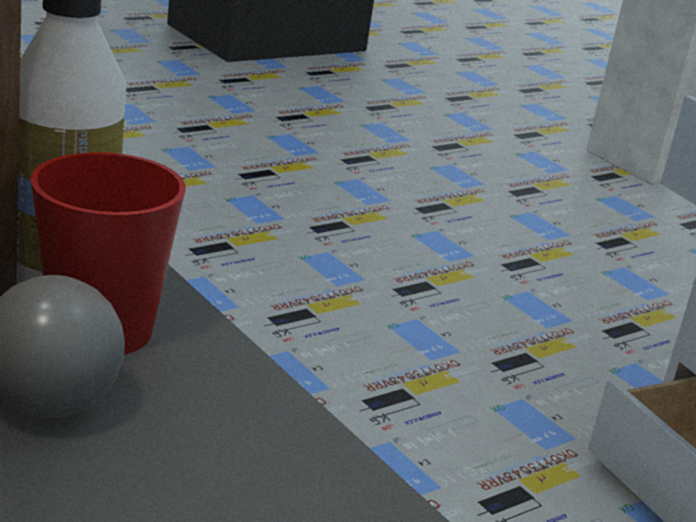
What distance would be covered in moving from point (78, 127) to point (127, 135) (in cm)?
209.8

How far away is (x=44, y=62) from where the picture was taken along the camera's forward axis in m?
0.616

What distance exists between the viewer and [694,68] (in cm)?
275.7

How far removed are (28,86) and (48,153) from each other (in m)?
0.036

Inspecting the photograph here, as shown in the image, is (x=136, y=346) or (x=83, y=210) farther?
(x=136, y=346)

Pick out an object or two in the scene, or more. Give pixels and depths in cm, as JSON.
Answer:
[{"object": "cup", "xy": [108, 238], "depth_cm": 57.9}]

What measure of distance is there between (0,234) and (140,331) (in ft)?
0.292

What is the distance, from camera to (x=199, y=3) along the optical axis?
3304 millimetres

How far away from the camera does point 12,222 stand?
25.01 inches

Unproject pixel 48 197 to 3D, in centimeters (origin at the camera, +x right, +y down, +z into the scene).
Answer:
(-14.5, -3.1, 57.9)

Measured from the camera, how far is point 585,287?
2316 millimetres

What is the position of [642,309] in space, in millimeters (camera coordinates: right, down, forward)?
(559, 92, 2267)

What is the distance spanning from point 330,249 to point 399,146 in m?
0.624

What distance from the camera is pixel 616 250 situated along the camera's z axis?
8.185ft

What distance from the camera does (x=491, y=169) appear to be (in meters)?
2.810

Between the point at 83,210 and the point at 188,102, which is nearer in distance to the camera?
the point at 83,210

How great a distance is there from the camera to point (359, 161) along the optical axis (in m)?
2.737
